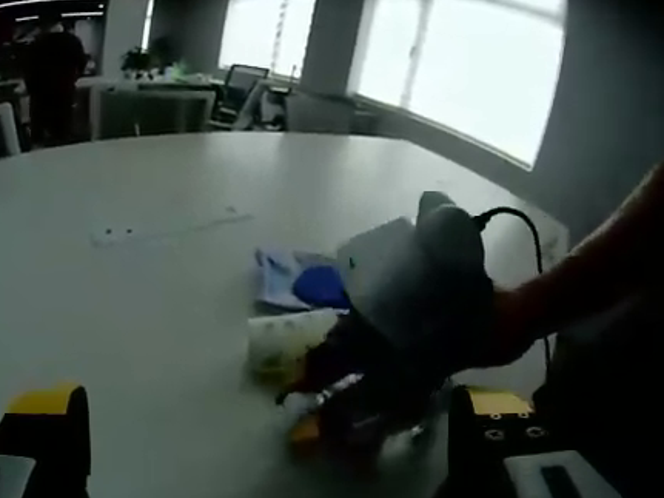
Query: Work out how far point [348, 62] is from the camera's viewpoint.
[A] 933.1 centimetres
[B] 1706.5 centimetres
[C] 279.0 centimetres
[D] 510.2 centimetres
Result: C
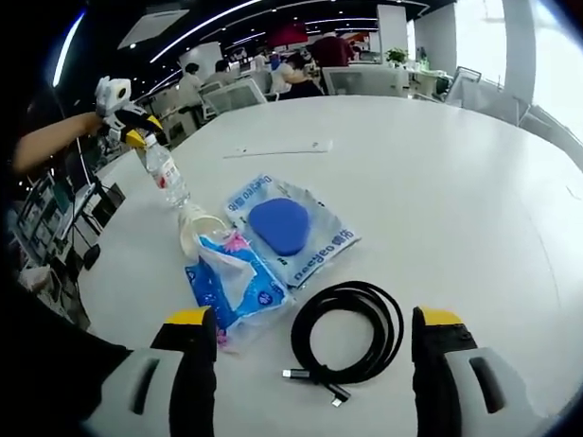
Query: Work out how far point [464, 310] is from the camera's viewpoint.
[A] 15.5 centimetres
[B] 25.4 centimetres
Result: A
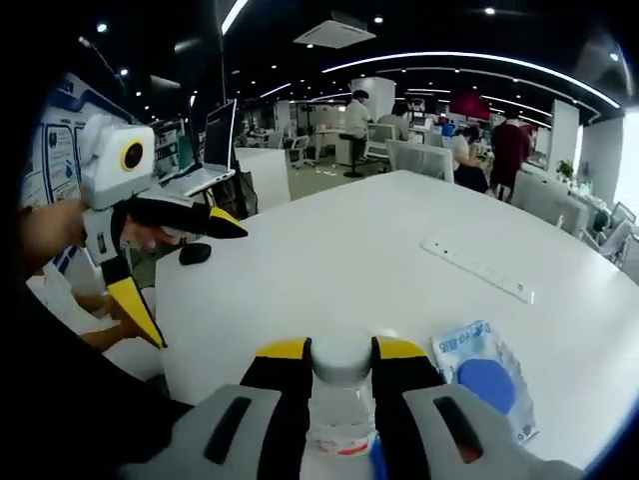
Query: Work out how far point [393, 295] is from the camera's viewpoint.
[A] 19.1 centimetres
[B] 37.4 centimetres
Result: A
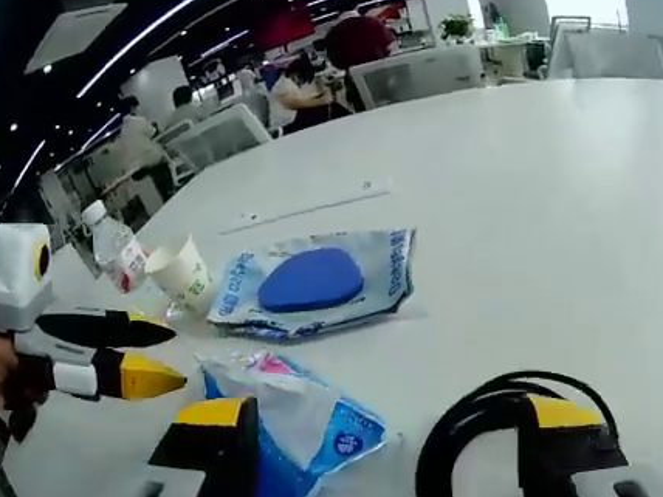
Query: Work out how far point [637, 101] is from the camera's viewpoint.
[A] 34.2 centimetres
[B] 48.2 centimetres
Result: B
